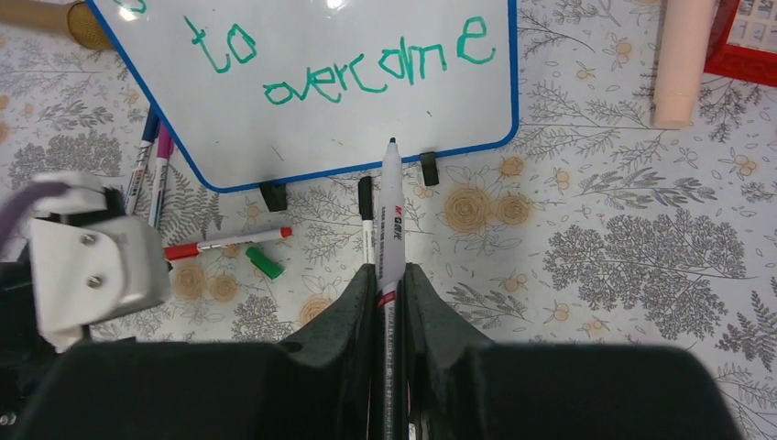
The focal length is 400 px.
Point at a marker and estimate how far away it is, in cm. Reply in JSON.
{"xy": [184, 251], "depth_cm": 40.2}
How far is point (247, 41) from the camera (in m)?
0.296
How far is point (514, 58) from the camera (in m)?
0.296
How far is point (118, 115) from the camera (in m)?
0.450
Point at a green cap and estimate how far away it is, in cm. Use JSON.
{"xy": [270, 269], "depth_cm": 38.5}
